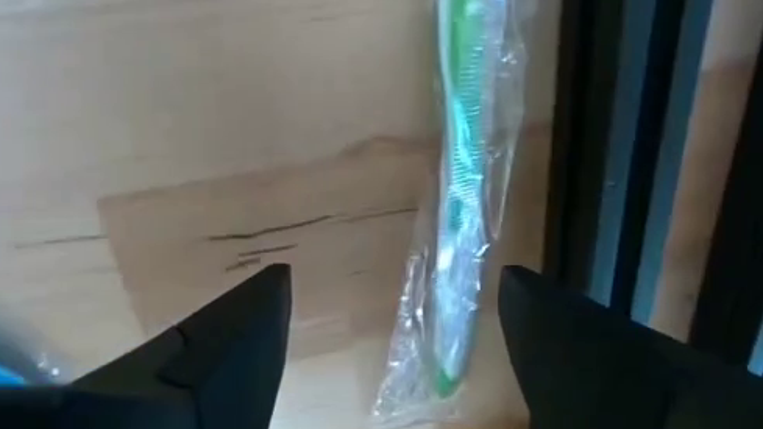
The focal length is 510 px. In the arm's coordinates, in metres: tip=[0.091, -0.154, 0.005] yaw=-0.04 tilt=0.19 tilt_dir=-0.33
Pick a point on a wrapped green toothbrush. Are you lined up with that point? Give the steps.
Wrapped green toothbrush: at (462, 150)
Going straight down, the gripper lands at: (376, 241)
Gap right in the image ~ 0.019 m
Gap up in the image ~ 0.024 m
Image right, in the arm's axes = (cos(yaw), sin(yaw)) = (cos(-0.04), sin(-0.04)) = (0.999, -0.040)
Image up, in the arm's axes = (-sin(yaw), cos(yaw)) = (0.040, 0.999)
Move = gap right * image right + gap up * image up = 0.019 * (0.999, -0.040) + 0.024 * (0.040, 0.999) = (0.020, 0.023) m
New position = tip + move = (0.091, -0.154) + (0.020, 0.023) = (0.111, -0.131) m
Length of the move = sqrt(0.020**2 + 0.023**2) = 0.030 m
Lined up (within 0.02 m)? 0.030 >= 0.02, so no
